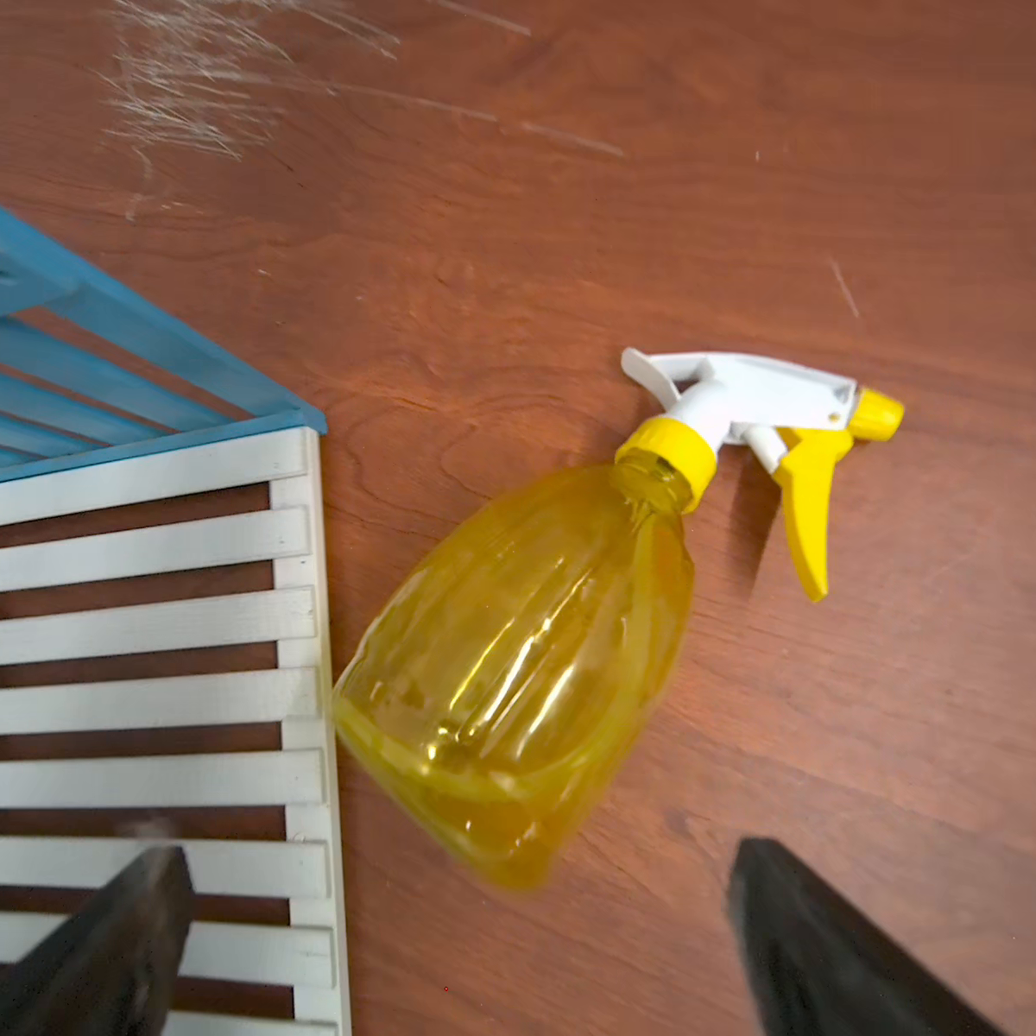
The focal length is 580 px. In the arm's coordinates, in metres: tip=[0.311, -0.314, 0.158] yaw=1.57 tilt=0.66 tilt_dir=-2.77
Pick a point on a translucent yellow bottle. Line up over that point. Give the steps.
Translucent yellow bottle: pixel (530, 647)
Where the gripper would land: (534, 768)
Offset right in the image ≈ 0.000 m
Offset up in the image ≈ 0.030 m
Image right, in the arm's axes = (cos(yaw), sin(yaw)) = (cos(1.57), sin(1.57)) = (0.001, 1.000)
Image up, in the arm's axes = (-sin(yaw), cos(yaw)) = (-1.000, 0.001)
Move = offset right × image right + offset up × image up = 0.000 × (0.001, 1.000) + 0.030 × (-1.000, 0.001) = (-0.030, 0.000) m
Target = tip + move = (0.311, -0.314) + (-0.030, 0.000) = (0.281, -0.314) m
Length of the move = √((-0.030)² + 0.000²) = 0.030 m
Already lined up (within 0.02 m)? 0.030 ≥ 0.02, so no
